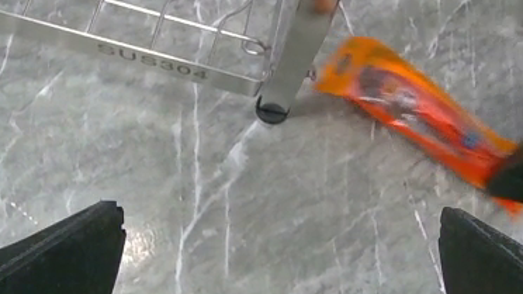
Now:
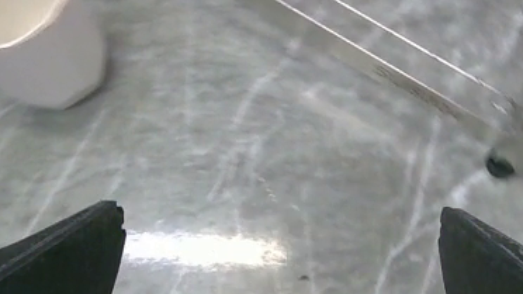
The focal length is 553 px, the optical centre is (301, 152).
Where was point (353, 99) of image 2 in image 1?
[96, 84]
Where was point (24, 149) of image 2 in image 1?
out of view
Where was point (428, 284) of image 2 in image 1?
[228, 255]
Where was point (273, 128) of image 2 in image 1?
[11, 143]
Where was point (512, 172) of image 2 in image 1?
[286, 114]
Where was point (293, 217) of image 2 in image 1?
hidden
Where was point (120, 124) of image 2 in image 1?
out of view
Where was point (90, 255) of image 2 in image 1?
on the gripper
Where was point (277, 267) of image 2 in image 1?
out of view
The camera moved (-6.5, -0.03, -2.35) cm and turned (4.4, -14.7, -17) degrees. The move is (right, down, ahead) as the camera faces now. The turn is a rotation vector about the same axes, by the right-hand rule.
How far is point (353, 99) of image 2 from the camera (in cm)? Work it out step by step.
In image 1: (96, 84)
Lens distortion: small
Corrected for the turn = (96, 84) rotated by (-4.4, 14.7, 17) degrees = (266, 96)
Shift in x = 266 − 353 = -87 px
Pixels from centre = 266 − 301 = -35 px
Depth = (focal length × move right − pixels from centre × move ahead) ÷ shift = (553 × (-6.5) − (-35) × (-2.35)) ÷ (-87) = (-3594.5 − 82.25) ÷ (-87) = -3676.75 ÷ (-87) = 42.3 cm
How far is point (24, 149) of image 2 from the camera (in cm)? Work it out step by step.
In image 1: out of view, so can't triangulate
Estimated depth ≈ 38.9 cm
